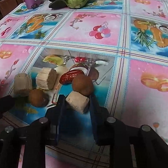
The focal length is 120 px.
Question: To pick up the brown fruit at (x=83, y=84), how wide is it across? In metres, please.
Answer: roughly 0.025 m

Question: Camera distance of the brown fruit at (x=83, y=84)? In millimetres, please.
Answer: About 121 mm from the camera.

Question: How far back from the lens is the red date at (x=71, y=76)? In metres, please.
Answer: Around 0.138 m.

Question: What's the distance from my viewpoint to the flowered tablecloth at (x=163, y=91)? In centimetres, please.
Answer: 11.6 cm or so.

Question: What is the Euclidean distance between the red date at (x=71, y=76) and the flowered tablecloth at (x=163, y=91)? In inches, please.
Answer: Just about 4.8 in.

